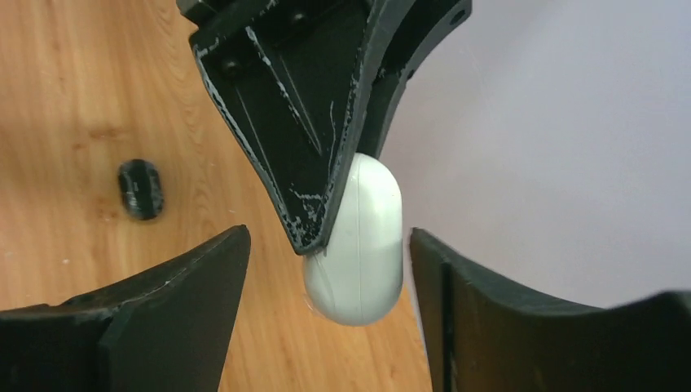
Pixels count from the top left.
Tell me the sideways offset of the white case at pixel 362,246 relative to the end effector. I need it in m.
Right 0.013 meters
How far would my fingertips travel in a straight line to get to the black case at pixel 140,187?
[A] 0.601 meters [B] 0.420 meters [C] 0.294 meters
C
